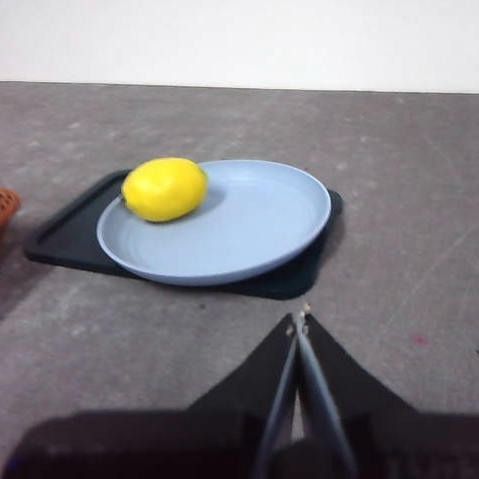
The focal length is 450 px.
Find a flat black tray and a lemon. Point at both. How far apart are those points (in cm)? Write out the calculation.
Flat black tray: at (66, 238), depth ~ 41.7 cm
Lemon: at (165, 188), depth ~ 39.1 cm
Gap across the image ~ 10.8 cm
Depth gap = 41.7 - 39.1 = 2.6 cm
Straight-line distance = sqrt(gap across the image**2 + depth gap**2) = sqrt(10.8**2 + 2.6**2) = 11.1 cm
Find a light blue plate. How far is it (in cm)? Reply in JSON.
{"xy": [240, 235], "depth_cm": 40.0}
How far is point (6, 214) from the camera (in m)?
0.349
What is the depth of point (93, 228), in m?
0.428
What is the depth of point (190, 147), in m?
0.587
